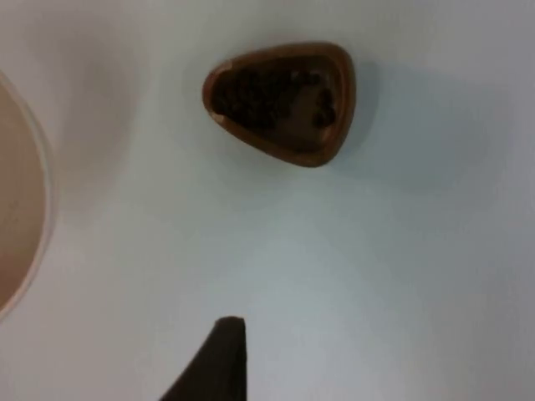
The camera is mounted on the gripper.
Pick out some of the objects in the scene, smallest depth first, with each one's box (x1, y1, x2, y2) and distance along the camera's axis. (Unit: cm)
1. brown triangular bowl: [202, 43, 356, 167], 32.0 cm
2. beige round bowl: [0, 73, 54, 321], 34.7 cm

